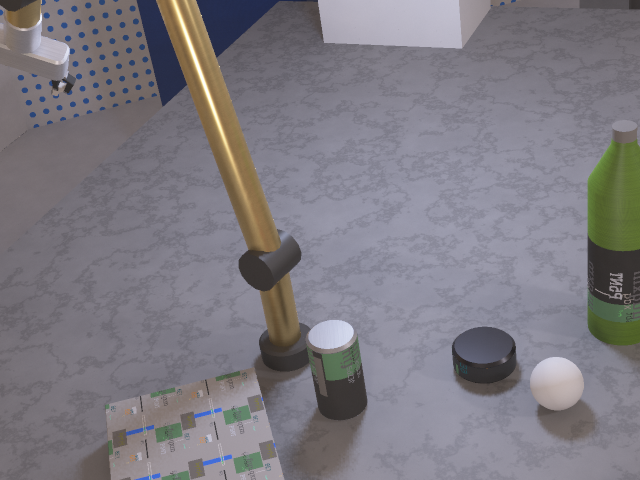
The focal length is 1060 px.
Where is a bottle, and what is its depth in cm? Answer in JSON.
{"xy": [615, 240], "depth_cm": 134.0}
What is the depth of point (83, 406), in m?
1.480
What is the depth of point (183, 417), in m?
1.346
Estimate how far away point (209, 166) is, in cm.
201.5
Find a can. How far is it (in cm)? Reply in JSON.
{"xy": [484, 355], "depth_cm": 139.9}
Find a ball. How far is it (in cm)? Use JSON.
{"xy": [556, 383], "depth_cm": 130.5}
